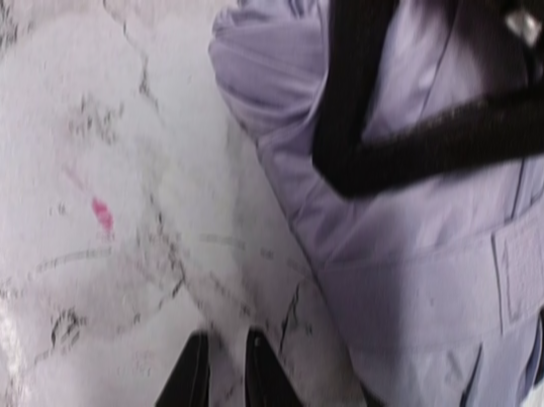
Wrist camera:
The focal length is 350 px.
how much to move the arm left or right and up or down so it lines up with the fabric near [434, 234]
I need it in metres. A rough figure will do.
right: 0.05 m, then up: 0.05 m
